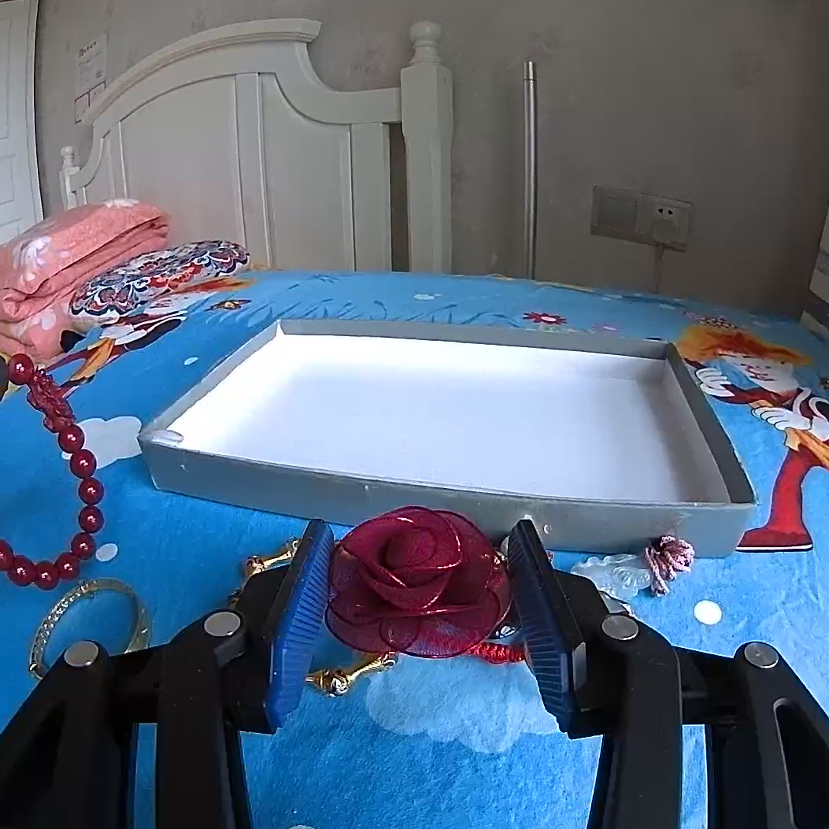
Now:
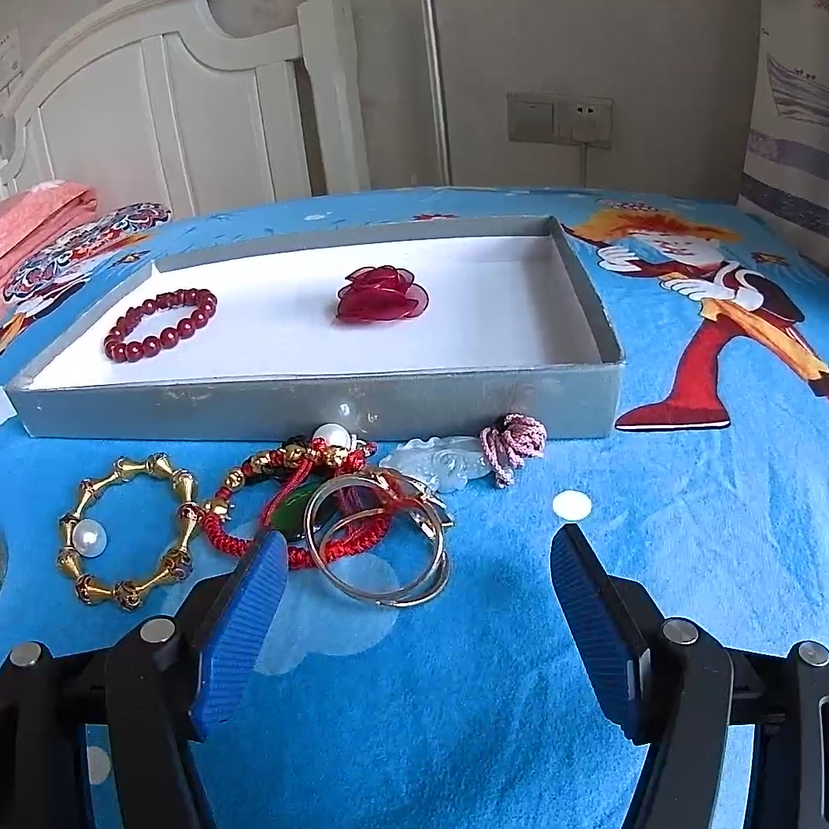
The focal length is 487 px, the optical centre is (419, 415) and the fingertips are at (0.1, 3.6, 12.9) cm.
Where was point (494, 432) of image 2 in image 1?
[654, 552]
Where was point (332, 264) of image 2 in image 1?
[460, 359]
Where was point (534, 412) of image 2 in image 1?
[683, 536]
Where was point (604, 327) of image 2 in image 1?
[735, 468]
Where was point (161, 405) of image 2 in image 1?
[322, 492]
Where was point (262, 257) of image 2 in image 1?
[390, 339]
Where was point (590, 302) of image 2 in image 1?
[717, 440]
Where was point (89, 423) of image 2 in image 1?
[233, 491]
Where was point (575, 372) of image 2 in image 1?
[722, 510]
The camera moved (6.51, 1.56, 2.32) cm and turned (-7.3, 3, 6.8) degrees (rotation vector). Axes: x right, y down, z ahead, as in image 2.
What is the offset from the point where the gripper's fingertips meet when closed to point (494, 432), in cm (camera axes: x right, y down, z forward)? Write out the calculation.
Match in image 1: (654, 552)
Lens distortion: too large to triangulate
Estimated depth: about 16.0 cm
Right of the camera = (x - centre x) * depth / focal length = (494 - 419) * 16.0 / 487 = 2.5 cm
Down from the camera = (y - centre y) * depth / focal length = (432 - 415) * 16.0 / 487 = 0.6 cm
From the fingertips = (right, down, depth) - fingertips = (2.5, 0.6, 16.0) - (0.1, 3.6, 12.9) = (2.4, -3.0, 3.1) cm
If I closed now, would that point be between the fingertips? no
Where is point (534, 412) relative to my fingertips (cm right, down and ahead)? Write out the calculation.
Match in image 1: (683, 536)
Lens distortion: too large to triangulate
Estimated depth: about 16.4 cm
Right of the camera = (x - centre x) * depth / focal length = (534 - 419) * 16.4 / 487 = 3.9 cm
Down from the camera = (y - centre y) * depth / focal length = (412 - 415) * 16.4 / 487 = -0.1 cm
From the fingertips = (right, down, depth) - fingertips = (3.9, -0.1, 16.4) - (0.1, 3.6, 12.9) = (3.8, -3.7, 3.5) cm
If I closed now, would that point be between the fingertips? no
